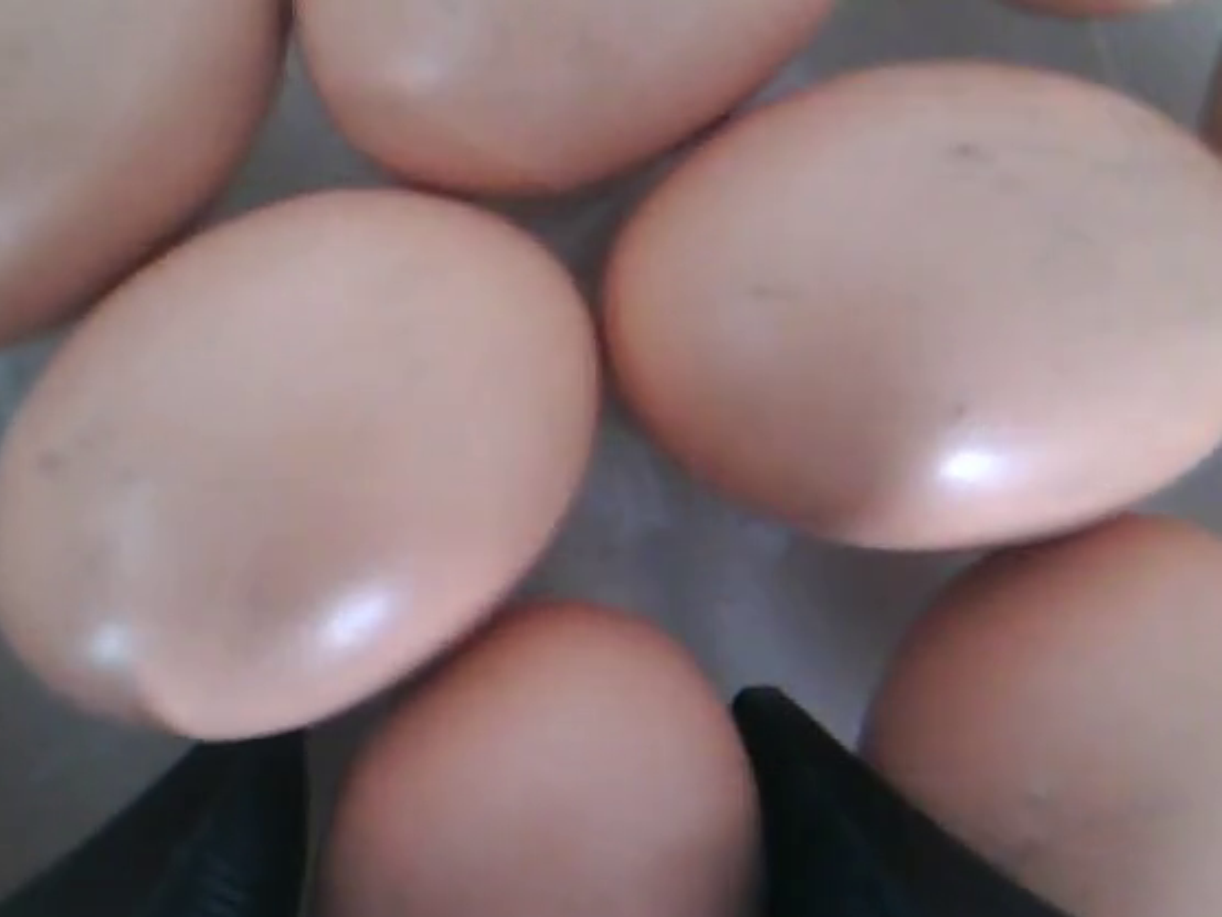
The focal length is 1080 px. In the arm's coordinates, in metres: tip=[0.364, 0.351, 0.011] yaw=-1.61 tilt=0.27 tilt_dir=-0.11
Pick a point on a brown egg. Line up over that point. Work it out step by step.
Brown egg: at (917, 308)
Where the gripper would land: (510, 769)
Gap right in the picture ≈ 0.028 m
Gap up in the picture ≈ 0.049 m
Picture right, in the arm's axes = (cos(yaw), sin(yaw)) = (cos(-1.61), sin(-1.61)) = (-0.039, -0.999)
Picture up, in the arm's axes = (-sin(yaw), cos(yaw)) = (0.999, -0.039)
Move = gap right × picture right + gap up × picture up = 0.028 × (-0.039, -0.999) + 0.049 × (0.999, -0.039) = (0.048, -0.030) m
New position = tip + move = (0.364, 0.351) + (0.048, -0.030) = (0.412, 0.321) m
Distance to move = √(0.048² + (-0.030)²) = 0.057 m
Lined up already (within 0.02 m)? 0.057 ≥ 0.02, so no
